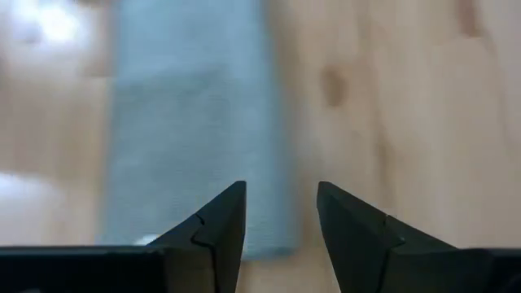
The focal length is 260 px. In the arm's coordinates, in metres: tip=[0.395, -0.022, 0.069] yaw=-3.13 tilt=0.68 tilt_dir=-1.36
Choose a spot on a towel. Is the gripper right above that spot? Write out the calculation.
Towel: at (191, 122)
Spot straight below the gripper: (295, 210)
Gap right in the picture ≈ -0.080 m
Gap up in the picture ≈ 0.071 m
Picture right, in the arm's axes = (cos(yaw), sin(yaw)) = (cos(-3.13), sin(-3.13)) = (-1.000, -0.012)
Picture up, in the arm's axes = (-sin(yaw), cos(yaw)) = (0.012, -1.000)
Move = gap right * picture right + gap up * picture up = -0.080 * (-1.000, -0.012) + 0.071 * (0.012, -1.000) = (0.081, -0.070) m
New position = tip + move = (0.395, -0.022) + (0.081, -0.070) = (0.476, -0.092) m
Length of the move = sqrt(0.081^2 + (-0.070)^2) = 0.107 m
Lined up (within 0.02 m)? 0.107 >= 0.02, so no
